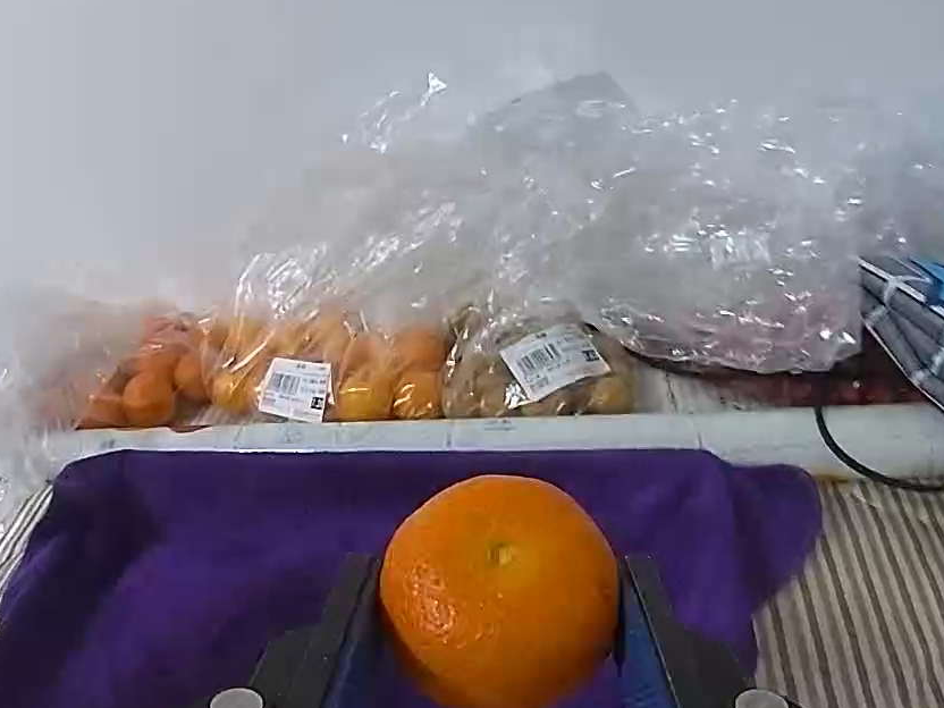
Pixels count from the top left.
Edge to edge, the oval orange fruit at (x=499, y=579) spans 0.037 meters.
Seen from the camera, the oval orange fruit at (x=499, y=579) lies at a depth of 0.104 meters.
